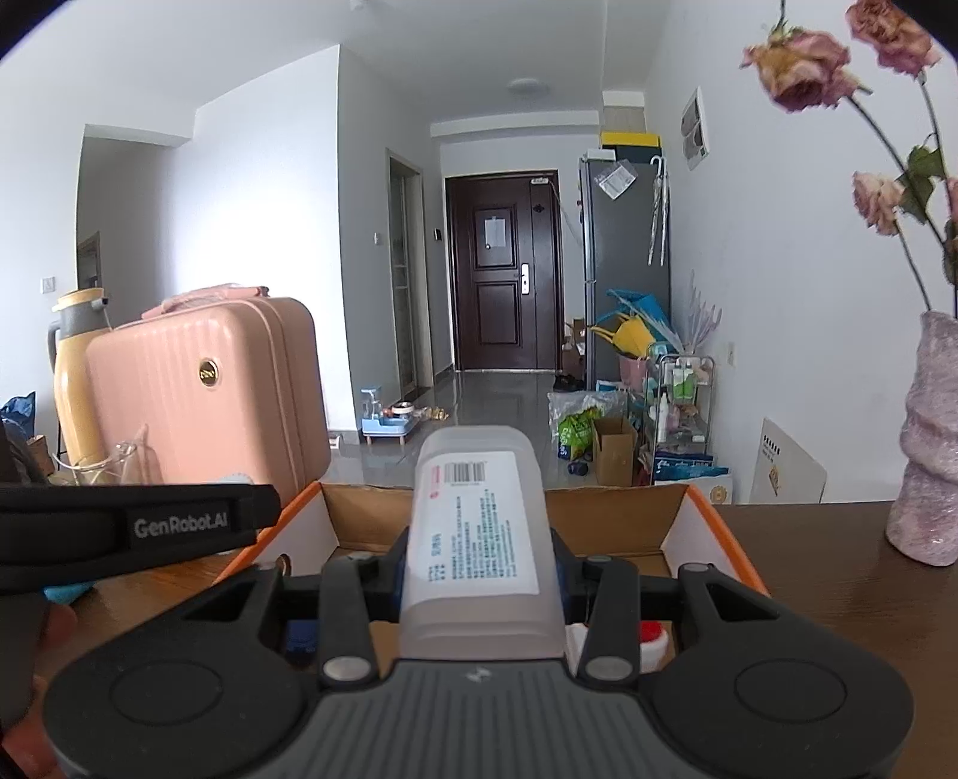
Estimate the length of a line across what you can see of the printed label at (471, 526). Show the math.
Actual span: about 2.8 cm
Opposite edges: (411, 532), (526, 521)
Apparent span = sqrt((526 - 411)^2 + (532 - 521)^2) = 116 px
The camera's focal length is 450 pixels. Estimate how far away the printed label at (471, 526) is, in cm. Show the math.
Distance from the camera = focal length * actual span / apparent span = 450 * 2.8 / 116 = 10.9 cm
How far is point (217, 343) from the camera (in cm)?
34.4
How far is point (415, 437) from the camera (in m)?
2.942
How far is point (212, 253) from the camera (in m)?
2.580
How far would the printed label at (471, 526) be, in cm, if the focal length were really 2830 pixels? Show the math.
Distance from the camera = focal length * actual span / apparent span = 2830 * 2.8 / 116 = 68.3 cm
